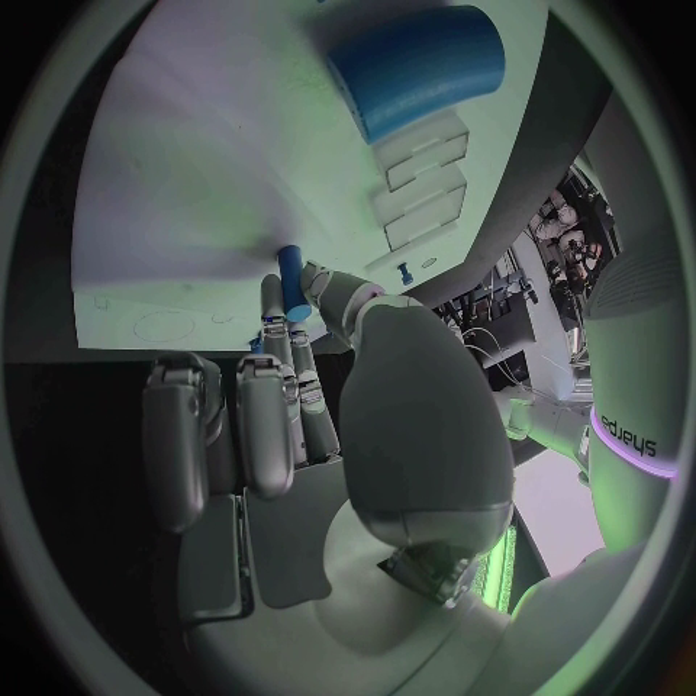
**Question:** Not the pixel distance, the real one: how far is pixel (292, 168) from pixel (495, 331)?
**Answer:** It comes to 165.7 cm.

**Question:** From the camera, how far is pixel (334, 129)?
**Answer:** Approximately 7.1 cm.

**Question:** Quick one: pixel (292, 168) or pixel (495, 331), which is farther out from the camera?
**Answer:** Pixel (495, 331) is deeper.

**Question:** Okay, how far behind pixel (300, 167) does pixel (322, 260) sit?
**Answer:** The gap is 8.4 cm.

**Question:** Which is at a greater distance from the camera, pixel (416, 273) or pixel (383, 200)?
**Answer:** Pixel (416, 273) is deeper.

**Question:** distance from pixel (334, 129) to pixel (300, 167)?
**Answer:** Close to 2.3 cm.

